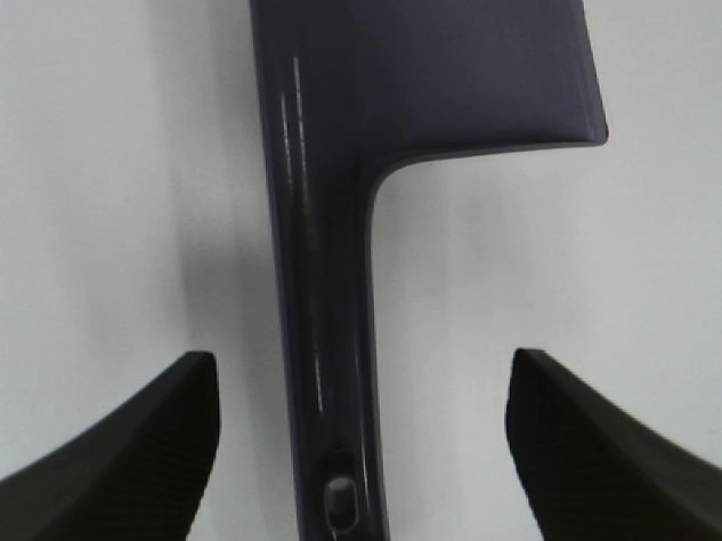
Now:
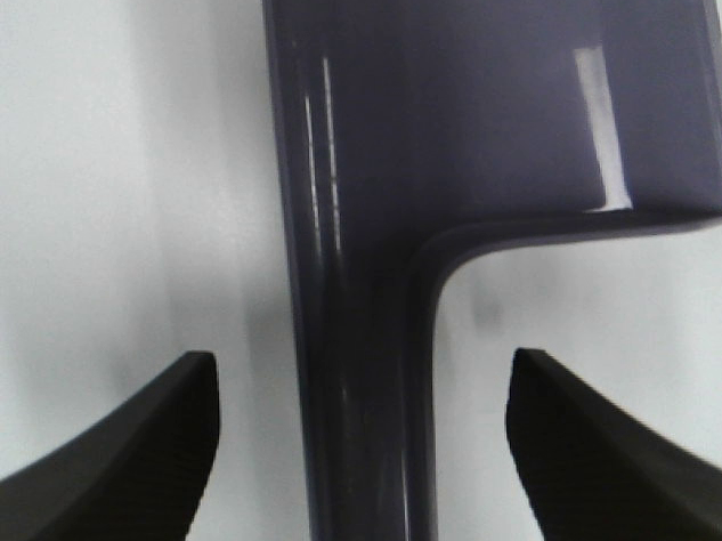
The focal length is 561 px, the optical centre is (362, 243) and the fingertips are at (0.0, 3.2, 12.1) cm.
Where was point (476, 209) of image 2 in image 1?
[404, 142]
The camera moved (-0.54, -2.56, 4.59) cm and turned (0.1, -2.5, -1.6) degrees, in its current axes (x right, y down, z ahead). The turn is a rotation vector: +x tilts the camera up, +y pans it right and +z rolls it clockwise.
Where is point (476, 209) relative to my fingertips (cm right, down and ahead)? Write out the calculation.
Same point in image 1: (404, 142)
Lens distortion: small
Corrected for the turn = (404, 142) rotated by (-0.1, 2.5, 1.6) degrees = (431, 144)
Disparity in y = 144 − 209 = -65 px
Pixels from centre = 144 − 243 = -99 px
Depth = (focal length × move down − pixels from centre × move ahead) / disparity = (561 × (-2.56) − (-99) × 4.59) / (-65) = (-1436.16 − (-454.41)) / (-65) = -981.75 / (-65) = 15.1 cm
Right of the camera = (x − centre x) × depth / focal length = (476 − 362) × 15.1 / 561 = 3.1 cm
Down from the camera = (y − centre y) × depth / focal length = (209 − 243) × 15.1 / 561 = -0.9 cm
Offset = (right, down, depth) − fingertips = (3.1, -0.9, 15.1) − (0.0, 3.2, 12.1) = (3.1, -4.1, 3.0) cm
If I closed now, would that point be between the fingertips? no
